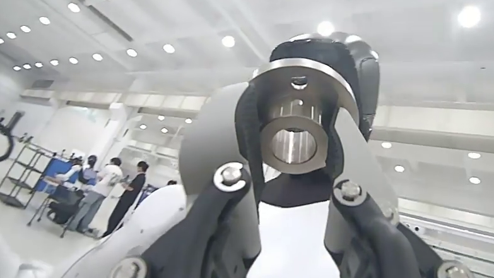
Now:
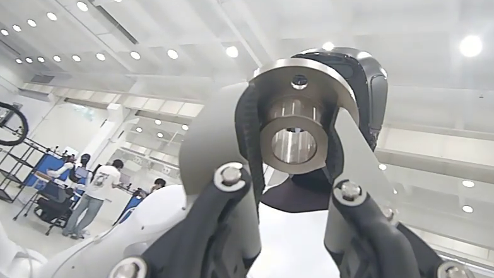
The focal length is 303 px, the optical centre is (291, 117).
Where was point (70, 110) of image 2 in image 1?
[73, 113]
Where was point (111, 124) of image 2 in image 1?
[115, 123]
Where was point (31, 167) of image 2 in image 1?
[40, 173]
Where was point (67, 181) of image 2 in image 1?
[76, 183]
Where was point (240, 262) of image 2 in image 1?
on the gripper
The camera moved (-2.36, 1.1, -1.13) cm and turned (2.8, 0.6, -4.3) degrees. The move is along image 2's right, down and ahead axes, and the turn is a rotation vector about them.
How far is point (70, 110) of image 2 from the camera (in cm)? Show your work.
Same point in image 1: (73, 113)
Lens distortion: too large to triangulate
Depth by eye ≈ 658.9 cm
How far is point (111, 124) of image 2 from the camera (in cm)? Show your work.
Same point in image 1: (115, 123)
Lens distortion: small
Without the rotation = (115, 123) rotated by (-2.8, -0.6, 4.3) degrees = (110, 124)
Parallax in x = 110 - 111 = -1 px, too small to triangulate
Depth by eye ≈ 659.2 cm
